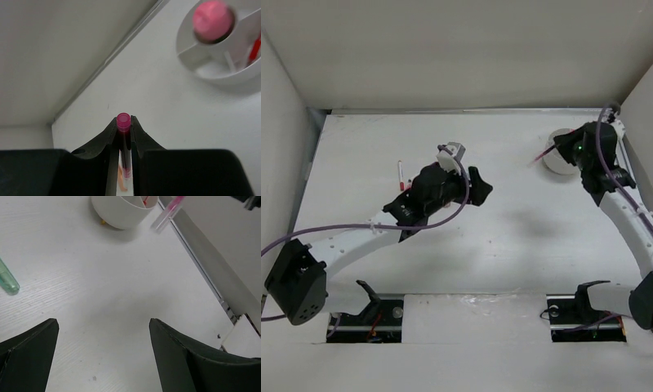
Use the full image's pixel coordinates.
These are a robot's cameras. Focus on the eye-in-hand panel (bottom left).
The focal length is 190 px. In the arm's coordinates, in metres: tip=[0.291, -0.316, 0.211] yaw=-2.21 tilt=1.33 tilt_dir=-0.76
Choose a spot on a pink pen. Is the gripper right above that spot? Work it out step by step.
Pink pen: pixel (174, 206)
Going straight down, the gripper lands at: (53, 354)
Error right in the image ≈ 0.076 m
Error up in the image ≈ 0.142 m
Image right, in the arm's axes = (cos(yaw), sin(yaw)) = (cos(-2.21), sin(-2.21)) = (-0.597, -0.803)
Image up, in the arm's axes = (-sin(yaw), cos(yaw)) = (0.803, -0.597)
Move = error right × image right + error up × image up = 0.076 × (-0.597, -0.803) + 0.142 × (0.803, -0.597) = (0.069, -0.146) m
Goal = tip + move = (0.291, -0.316) + (0.069, -0.146) = (0.360, -0.462) m
Length of the move = √(0.069² + (-0.146)²) = 0.161 m
Lined up (within 0.02 m)? 0.161 ≥ 0.02, so no
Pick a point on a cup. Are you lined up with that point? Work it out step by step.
Cup: pixel (119, 210)
Going straight down, the gripper lands at: (53, 354)
Error right in the image ≈ 0.089 m
Error up in the image ≈ 0.299 m
Image right, in the arm's axes = (cos(yaw), sin(yaw)) = (cos(-2.21), sin(-2.21)) = (-0.597, -0.803)
Image up, in the arm's axes = (-sin(yaw), cos(yaw)) = (0.803, -0.597)
Move = error right × image right + error up × image up = 0.089 × (-0.597, -0.803) + 0.299 × (0.803, -0.597) = (0.187, -0.250) m
Goal = tip + move = (0.291, -0.316) + (0.187, -0.250) = (0.478, -0.566) m
Length of the move = √(0.187² + (-0.250)²) = 0.312 m
Lined up (within 0.02 m)? 0.312 ≥ 0.02, so no
